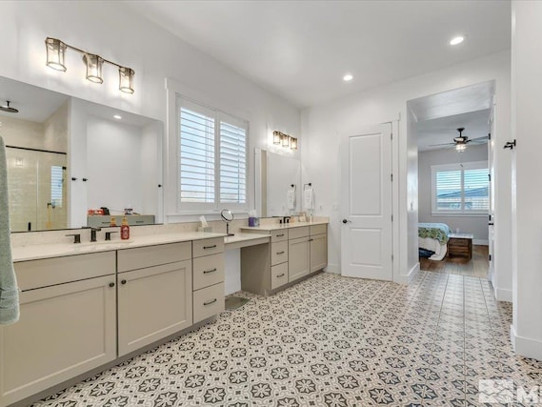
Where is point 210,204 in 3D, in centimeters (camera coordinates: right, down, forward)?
(-74, 1, 338)

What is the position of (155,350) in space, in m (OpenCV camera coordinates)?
(-0.92, 1.17, 2.21)

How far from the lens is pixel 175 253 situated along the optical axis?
7.65ft

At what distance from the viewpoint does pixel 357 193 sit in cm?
441

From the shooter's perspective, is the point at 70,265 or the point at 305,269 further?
the point at 305,269

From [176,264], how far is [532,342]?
9.16 feet

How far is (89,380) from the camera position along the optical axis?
6.03 feet

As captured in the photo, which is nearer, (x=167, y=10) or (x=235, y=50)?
(x=167, y=10)

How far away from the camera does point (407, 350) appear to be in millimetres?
2167

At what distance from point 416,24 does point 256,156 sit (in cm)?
241

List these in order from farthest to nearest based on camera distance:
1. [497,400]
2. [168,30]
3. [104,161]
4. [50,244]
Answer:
[168,30] → [104,161] → [50,244] → [497,400]

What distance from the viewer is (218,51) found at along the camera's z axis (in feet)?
10.9

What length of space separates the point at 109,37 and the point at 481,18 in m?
3.58

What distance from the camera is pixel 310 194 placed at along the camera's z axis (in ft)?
16.1

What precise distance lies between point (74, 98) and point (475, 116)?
21.5 ft

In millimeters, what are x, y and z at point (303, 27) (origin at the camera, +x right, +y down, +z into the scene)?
(338, -1829, 2877)

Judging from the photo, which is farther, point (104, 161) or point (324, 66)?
point (324, 66)

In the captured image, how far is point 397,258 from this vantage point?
13.4ft

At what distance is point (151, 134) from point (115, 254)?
1.36 m

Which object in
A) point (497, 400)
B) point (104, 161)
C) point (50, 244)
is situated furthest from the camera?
point (104, 161)

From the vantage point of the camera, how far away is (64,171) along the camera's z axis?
2.19 meters

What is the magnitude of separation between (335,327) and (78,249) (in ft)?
7.17

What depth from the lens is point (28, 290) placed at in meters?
1.54
